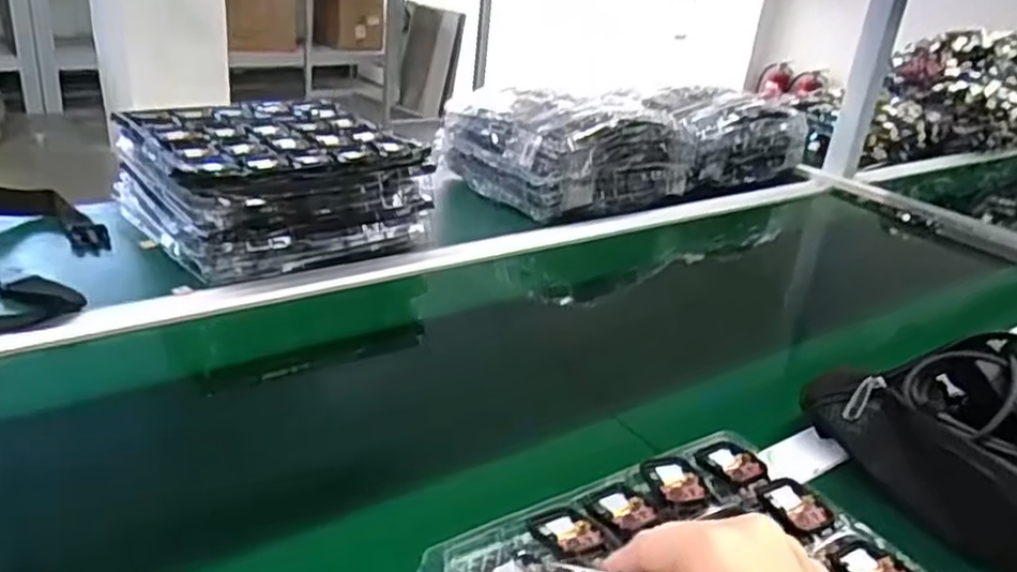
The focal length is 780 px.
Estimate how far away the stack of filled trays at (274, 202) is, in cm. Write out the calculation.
Edges: (112, 190), (434, 167)
Real size ≈ 37.7 cm
Apparent size = √((434 − 112)² + (190 − 167)²) = 323 px
Distance from the camera = focal length × real size ÷ apparent size = 780 × 37.7 ÷ 323 = 91.0 cm
